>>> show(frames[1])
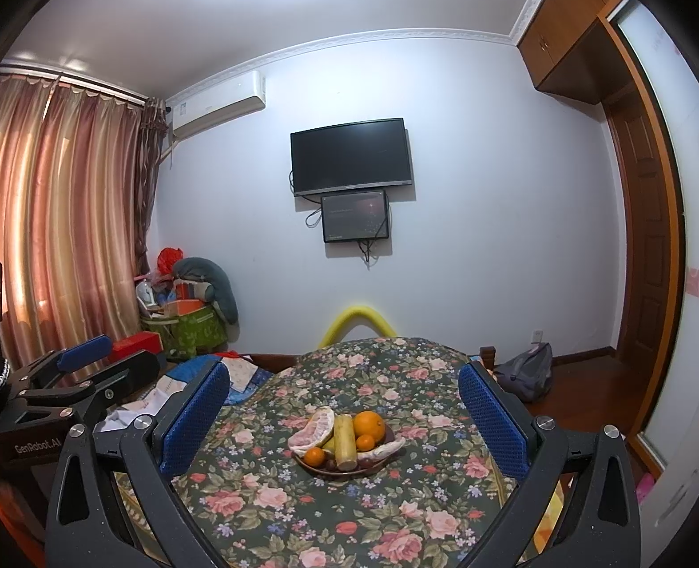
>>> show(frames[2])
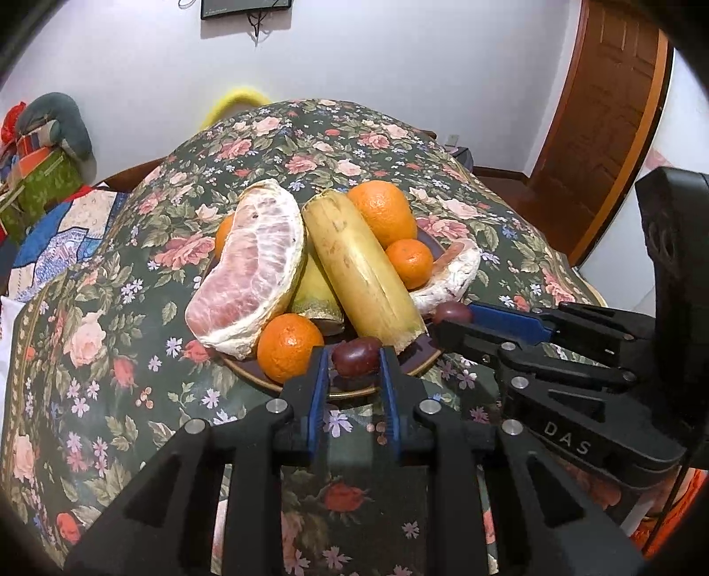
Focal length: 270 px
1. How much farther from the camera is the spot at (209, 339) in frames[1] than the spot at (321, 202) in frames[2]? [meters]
1.53
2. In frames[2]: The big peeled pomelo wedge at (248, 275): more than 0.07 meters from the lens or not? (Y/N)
Y
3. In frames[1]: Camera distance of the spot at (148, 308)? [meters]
1.56
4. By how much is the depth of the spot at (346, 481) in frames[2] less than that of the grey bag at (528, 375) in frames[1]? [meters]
1.13
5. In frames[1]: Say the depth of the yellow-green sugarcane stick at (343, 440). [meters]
0.41
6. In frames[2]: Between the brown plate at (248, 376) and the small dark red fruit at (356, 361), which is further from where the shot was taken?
brown plate
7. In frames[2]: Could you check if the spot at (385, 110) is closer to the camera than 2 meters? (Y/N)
Y
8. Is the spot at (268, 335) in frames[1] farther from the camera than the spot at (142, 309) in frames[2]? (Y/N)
Y
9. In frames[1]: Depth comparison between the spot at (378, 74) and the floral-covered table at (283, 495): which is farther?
spot at (378, 74)
